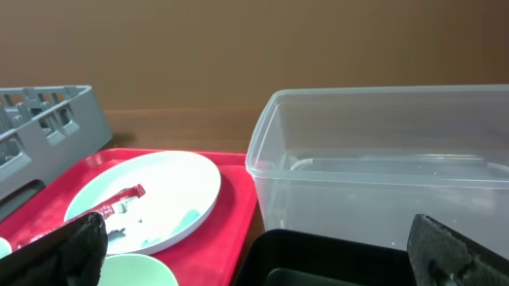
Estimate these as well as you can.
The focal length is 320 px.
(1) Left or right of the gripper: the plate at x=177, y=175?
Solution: left
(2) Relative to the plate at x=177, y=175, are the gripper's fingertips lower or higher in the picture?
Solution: Lower
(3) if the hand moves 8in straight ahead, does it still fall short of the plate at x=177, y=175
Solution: Yes
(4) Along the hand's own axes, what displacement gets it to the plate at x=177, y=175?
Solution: 4.4in to the left, 7.4in down, 11.3in forward
